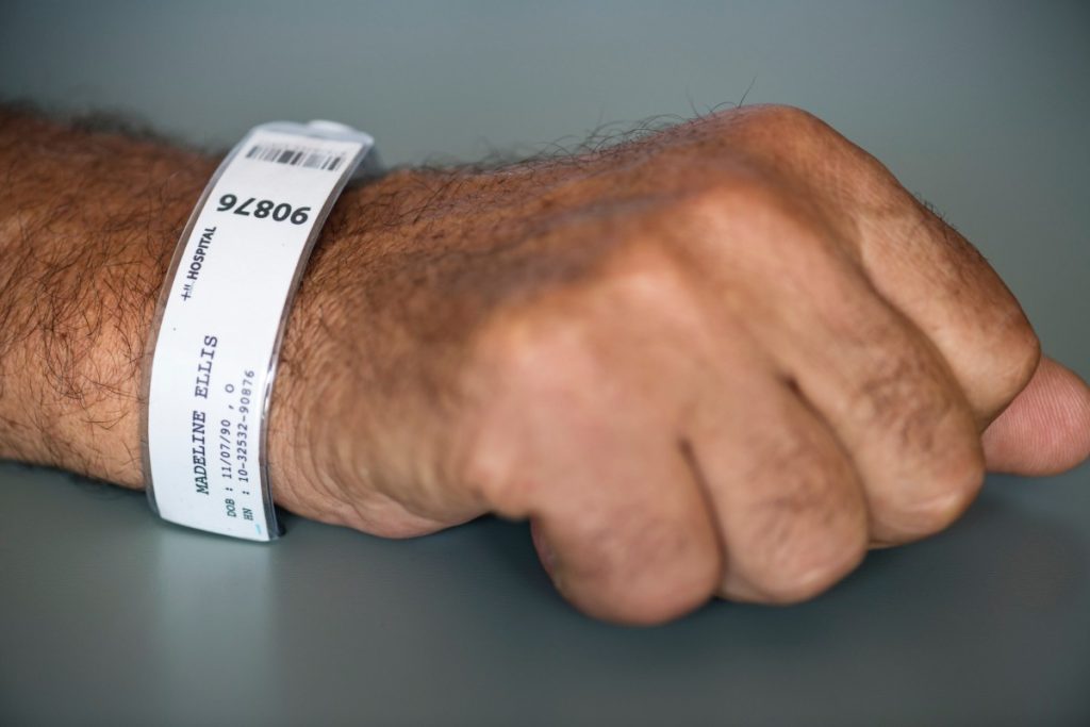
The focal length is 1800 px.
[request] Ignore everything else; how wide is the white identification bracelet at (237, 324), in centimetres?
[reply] 2.2 centimetres
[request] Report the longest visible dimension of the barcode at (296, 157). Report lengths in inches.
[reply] 0.7 inches
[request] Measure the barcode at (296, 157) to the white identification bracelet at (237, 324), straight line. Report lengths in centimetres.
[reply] 4.6 centimetres
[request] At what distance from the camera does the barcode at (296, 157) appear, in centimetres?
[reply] 34.7 centimetres
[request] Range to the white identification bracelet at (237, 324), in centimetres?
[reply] 31.5 centimetres
